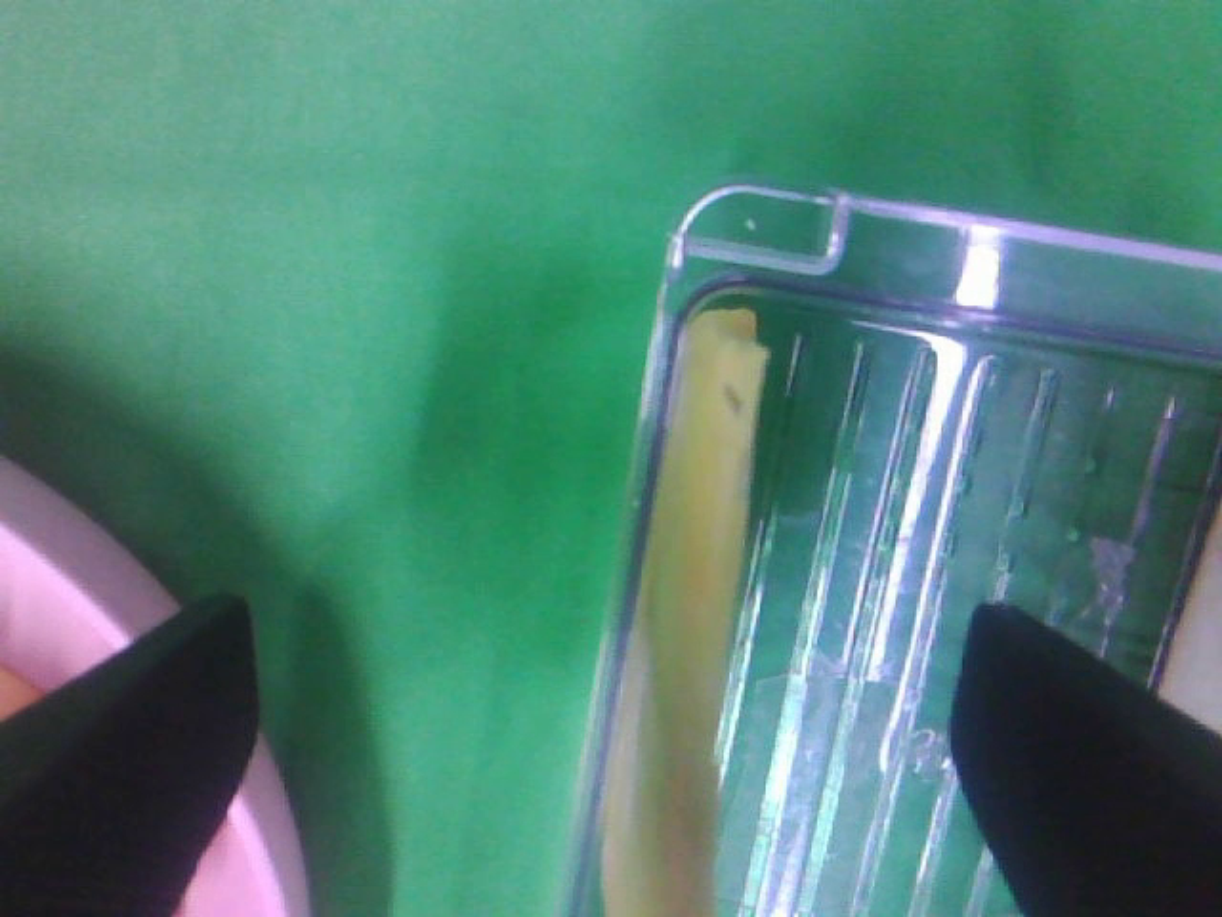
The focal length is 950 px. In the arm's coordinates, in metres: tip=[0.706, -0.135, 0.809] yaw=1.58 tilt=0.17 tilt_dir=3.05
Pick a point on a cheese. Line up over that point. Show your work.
Cheese: pixel (692, 612)
Where the gripper would land: (613, 672)
Error right in the image ≈ 0.008 m
Error up in the image ≈ 0.014 m
Image right, in the arm's axes = (cos(yaw), sin(yaw)) = (cos(1.58), sin(1.58)) = (-0.009, 1.000)
Image up, in the arm's axes = (-sin(yaw), cos(yaw)) = (-1.000, -0.009)
Move = error right × image right + error up × image up = 0.008 × (-0.009, 1.000) + 0.014 × (-1.000, -0.009) = (-0.014, 0.008) m
Target = tip + move = (0.706, -0.135) + (-0.014, 0.008) = (0.692, -0.127) m
Distance to move = √((-0.014)² + 0.008²) = 0.016 m
Lined up before the move (within 0.02 m)? 0.016 < 0.02, so yes
